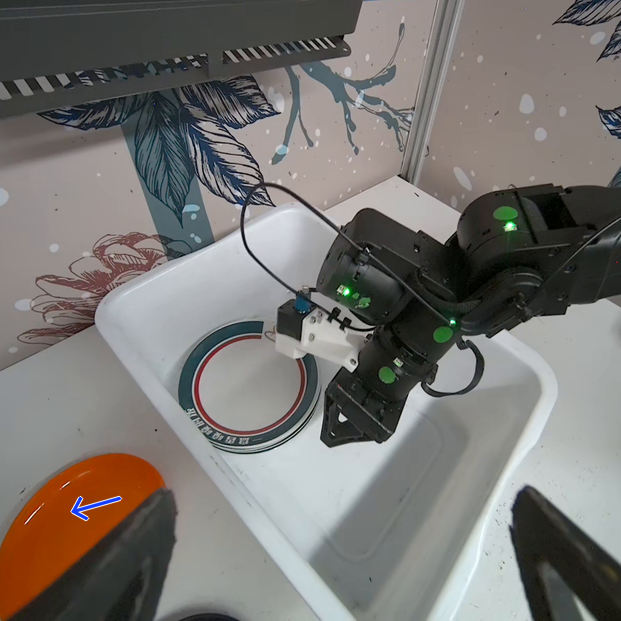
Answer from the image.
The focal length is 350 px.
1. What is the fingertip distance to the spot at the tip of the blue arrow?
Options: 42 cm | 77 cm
42 cm
